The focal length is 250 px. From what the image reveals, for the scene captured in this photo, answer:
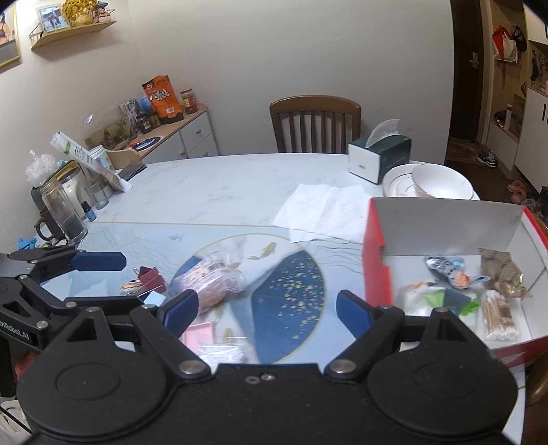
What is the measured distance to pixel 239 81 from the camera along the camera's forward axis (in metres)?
1.120

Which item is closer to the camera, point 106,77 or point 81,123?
point 81,123

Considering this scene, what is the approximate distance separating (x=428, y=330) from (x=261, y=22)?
4.265 ft

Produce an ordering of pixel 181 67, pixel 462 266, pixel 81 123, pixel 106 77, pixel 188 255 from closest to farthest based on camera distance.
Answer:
pixel 462 266, pixel 188 255, pixel 81 123, pixel 106 77, pixel 181 67

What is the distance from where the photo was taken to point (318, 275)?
1.200 ft

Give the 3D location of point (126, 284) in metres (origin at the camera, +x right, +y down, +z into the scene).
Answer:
(-0.227, 0.080, 0.356)

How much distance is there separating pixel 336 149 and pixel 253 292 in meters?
1.057

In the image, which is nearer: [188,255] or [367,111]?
[188,255]

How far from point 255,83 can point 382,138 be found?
878 mm

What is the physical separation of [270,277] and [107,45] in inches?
54.67

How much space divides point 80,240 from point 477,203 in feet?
2.760

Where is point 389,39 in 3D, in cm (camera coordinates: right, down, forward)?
(54.0, -87.1, 79.6)

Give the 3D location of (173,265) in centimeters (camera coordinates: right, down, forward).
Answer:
(-16.8, 5.5, 42.7)

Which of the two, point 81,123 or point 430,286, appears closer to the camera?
point 430,286

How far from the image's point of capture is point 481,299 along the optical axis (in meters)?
0.257

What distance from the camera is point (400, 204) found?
0.301 metres

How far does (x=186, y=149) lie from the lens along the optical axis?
1.120m

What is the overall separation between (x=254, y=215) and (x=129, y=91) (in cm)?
115.3

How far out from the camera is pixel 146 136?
1.050 m

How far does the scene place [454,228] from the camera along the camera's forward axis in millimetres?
304

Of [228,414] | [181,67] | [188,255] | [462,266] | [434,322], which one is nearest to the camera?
[228,414]

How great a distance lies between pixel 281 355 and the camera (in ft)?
0.929

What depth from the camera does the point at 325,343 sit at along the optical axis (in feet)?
0.937
